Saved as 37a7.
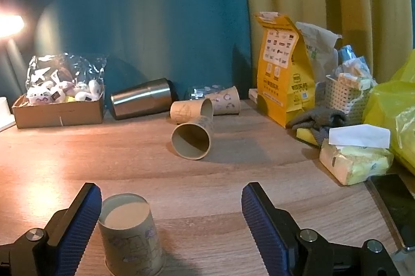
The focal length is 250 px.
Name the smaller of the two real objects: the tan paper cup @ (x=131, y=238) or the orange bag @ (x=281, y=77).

the tan paper cup

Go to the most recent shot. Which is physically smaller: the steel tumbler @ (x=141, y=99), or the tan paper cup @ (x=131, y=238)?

the tan paper cup

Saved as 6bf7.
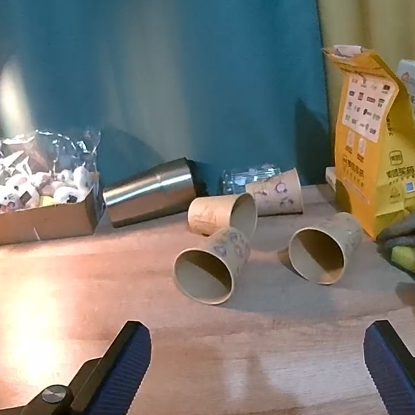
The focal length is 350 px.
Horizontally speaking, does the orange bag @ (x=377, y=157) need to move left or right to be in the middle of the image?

left

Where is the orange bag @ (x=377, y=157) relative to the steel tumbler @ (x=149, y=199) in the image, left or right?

right

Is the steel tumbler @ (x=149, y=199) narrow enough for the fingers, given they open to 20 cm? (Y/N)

Y

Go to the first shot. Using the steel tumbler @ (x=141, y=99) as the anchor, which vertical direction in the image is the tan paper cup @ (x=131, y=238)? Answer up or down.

down

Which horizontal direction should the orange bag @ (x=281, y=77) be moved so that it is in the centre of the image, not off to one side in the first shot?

left

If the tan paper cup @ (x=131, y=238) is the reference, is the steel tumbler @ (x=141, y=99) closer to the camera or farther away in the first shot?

farther

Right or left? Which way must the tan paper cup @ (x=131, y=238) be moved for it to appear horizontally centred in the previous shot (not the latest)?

right

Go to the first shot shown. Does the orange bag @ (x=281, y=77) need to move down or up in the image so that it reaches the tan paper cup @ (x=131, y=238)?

down

